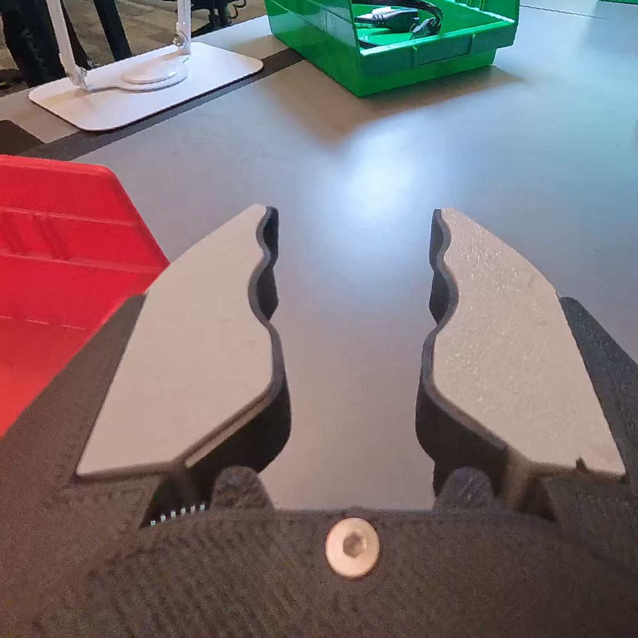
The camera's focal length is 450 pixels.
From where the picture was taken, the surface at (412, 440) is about 21.1 centimeters away.
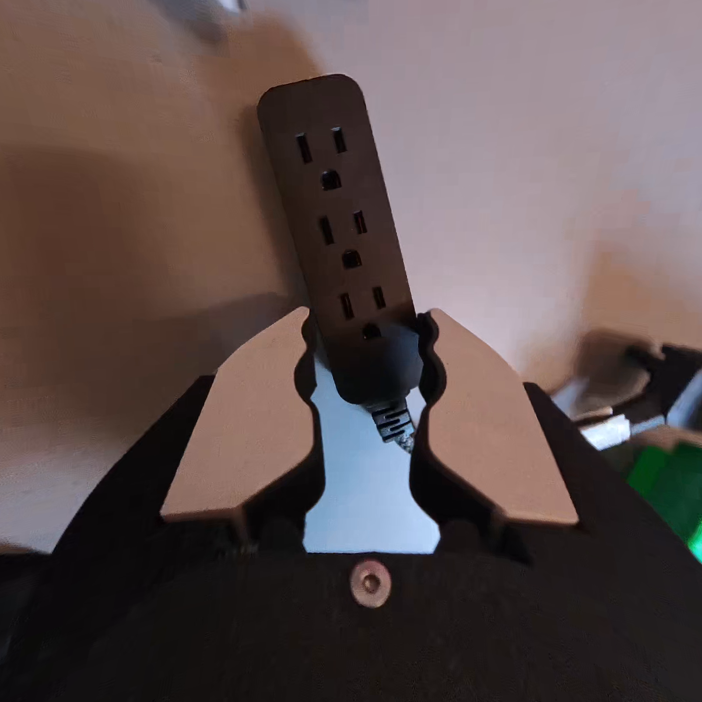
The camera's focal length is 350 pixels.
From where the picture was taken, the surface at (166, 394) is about 15.8 centimeters away.
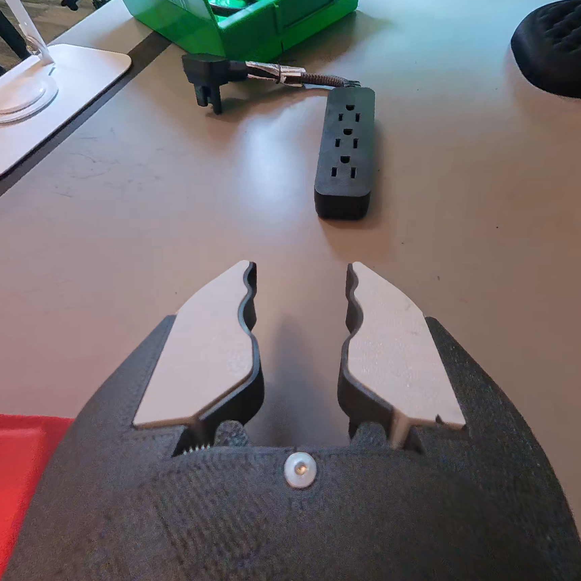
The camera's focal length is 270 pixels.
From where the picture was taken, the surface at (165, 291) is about 19.3 centimeters away.
